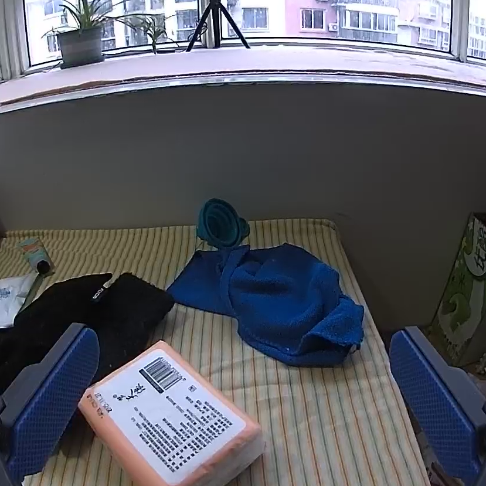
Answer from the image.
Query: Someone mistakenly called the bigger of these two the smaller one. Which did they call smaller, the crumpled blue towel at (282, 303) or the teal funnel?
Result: The crumpled blue towel.
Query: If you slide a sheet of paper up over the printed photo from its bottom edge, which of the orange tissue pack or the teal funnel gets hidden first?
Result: The orange tissue pack.
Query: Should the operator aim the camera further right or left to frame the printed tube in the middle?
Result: Left.
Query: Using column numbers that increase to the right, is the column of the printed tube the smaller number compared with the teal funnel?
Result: Yes.
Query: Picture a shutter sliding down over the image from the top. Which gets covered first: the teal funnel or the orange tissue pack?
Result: The teal funnel.
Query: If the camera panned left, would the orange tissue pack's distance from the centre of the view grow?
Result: No.
